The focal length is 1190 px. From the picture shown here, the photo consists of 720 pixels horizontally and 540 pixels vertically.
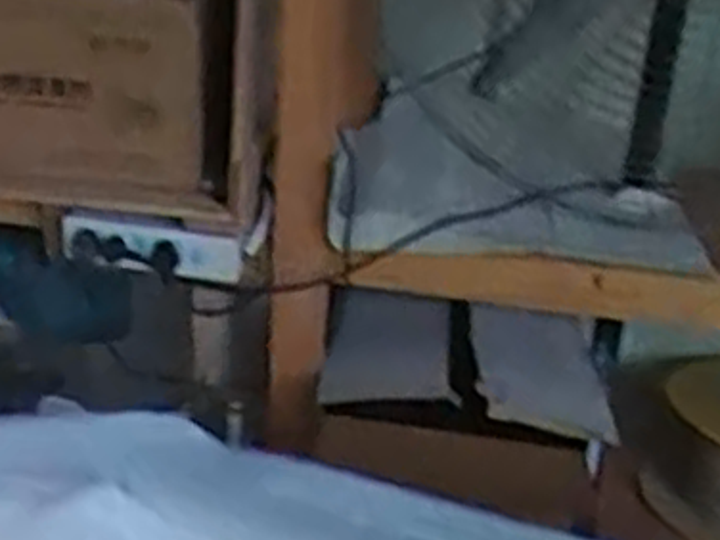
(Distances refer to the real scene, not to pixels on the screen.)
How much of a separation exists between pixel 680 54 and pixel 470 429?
0.503m

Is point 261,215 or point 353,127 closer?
point 261,215

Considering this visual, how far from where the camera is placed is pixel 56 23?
138.1 centimetres

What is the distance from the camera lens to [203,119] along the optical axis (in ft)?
4.467

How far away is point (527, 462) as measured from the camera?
1312 millimetres

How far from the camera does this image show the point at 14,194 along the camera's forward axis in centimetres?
138.0

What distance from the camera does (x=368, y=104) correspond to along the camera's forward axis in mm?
1661

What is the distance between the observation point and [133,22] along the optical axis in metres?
1.357

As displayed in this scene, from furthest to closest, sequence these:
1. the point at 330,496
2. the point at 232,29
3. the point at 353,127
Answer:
the point at 353,127, the point at 232,29, the point at 330,496

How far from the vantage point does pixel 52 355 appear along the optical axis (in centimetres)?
167.8

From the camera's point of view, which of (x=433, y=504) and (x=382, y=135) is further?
(x=382, y=135)

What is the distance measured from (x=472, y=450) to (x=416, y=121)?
45.1 centimetres

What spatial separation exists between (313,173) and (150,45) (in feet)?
0.765

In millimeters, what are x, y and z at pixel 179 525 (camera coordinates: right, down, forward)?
(-98, 138, 635)

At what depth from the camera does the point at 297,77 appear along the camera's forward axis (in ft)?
4.436

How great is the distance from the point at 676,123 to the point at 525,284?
1.070 feet

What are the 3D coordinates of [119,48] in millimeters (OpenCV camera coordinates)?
(-274, -252, 1364)

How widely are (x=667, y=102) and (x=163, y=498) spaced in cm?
102.3

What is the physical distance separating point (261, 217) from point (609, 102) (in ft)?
1.358

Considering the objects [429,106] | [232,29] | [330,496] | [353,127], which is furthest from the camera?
[353,127]

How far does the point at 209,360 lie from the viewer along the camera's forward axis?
151.7 cm

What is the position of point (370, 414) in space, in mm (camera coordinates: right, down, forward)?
(12, 169, 1391)
